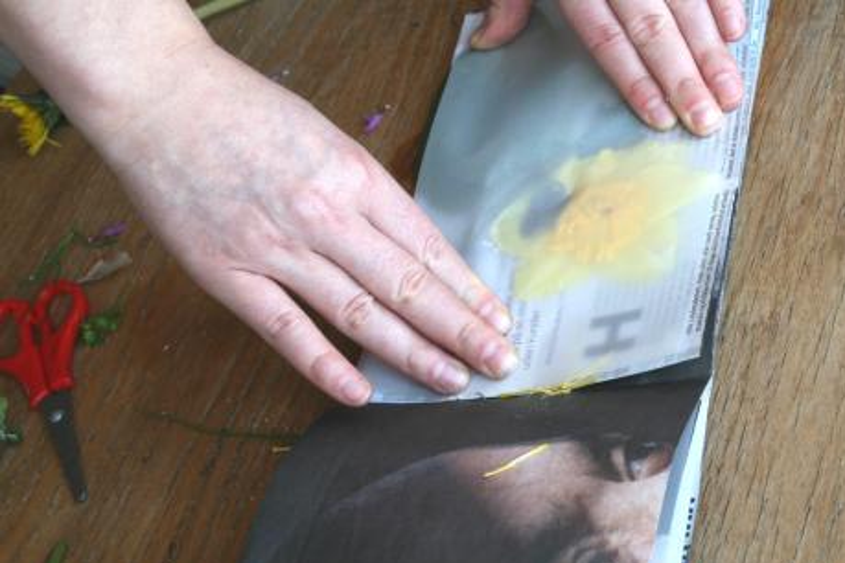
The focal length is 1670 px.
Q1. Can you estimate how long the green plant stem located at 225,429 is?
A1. About 7.1 centimetres.

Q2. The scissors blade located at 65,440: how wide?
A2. About 1.2 centimetres.

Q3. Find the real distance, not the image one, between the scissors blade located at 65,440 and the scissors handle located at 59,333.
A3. About 6.2 centimetres.

